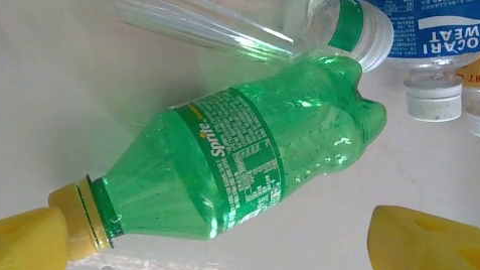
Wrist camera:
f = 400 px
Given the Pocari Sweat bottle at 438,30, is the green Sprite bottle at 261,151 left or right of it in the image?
left

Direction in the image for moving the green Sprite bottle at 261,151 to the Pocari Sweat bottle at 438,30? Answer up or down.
up

